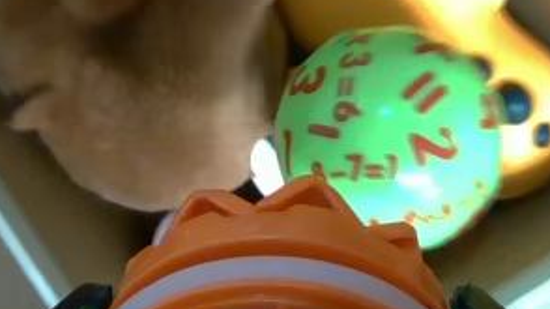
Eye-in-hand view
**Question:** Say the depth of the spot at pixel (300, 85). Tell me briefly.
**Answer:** Looks like 16.2 centimeters.

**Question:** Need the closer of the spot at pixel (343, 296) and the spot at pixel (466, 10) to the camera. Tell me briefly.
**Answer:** The spot at pixel (343, 296) is nearer the lens.

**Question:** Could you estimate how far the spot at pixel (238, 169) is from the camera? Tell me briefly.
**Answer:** Depth: 20.2 centimeters.

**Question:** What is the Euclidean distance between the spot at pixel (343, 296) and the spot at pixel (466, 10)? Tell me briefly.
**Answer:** ~15.1 centimeters

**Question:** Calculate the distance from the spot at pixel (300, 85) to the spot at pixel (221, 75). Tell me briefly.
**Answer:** Approximately 3.4 centimeters.

